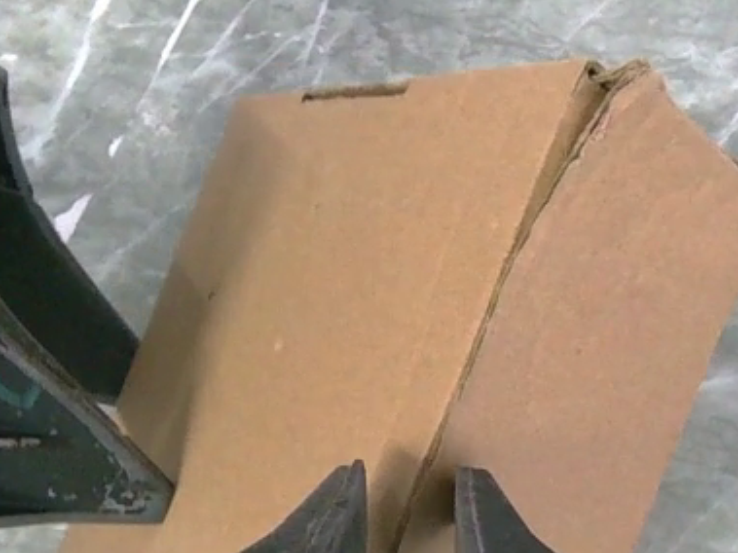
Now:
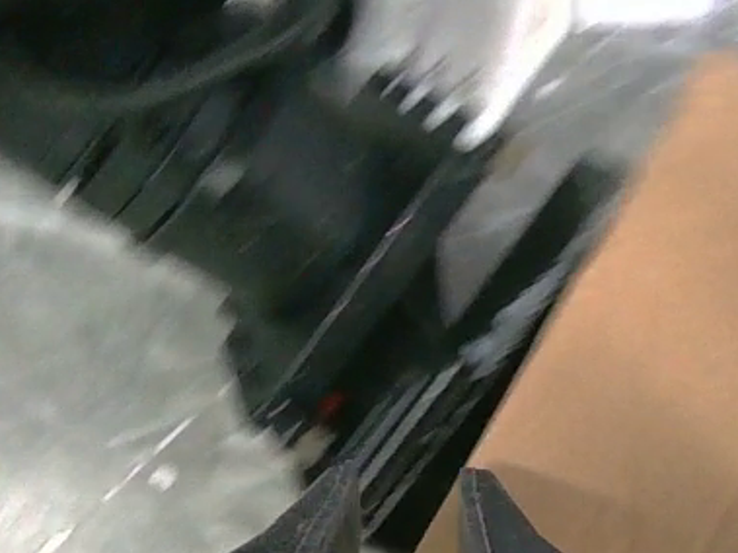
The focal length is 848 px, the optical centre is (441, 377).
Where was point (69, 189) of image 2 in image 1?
out of view
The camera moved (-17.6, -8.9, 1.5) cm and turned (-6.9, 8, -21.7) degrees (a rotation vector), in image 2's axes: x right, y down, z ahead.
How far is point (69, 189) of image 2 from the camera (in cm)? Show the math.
In image 1: out of view, so can't triangulate
Estimated depth ≈ 17.1 cm
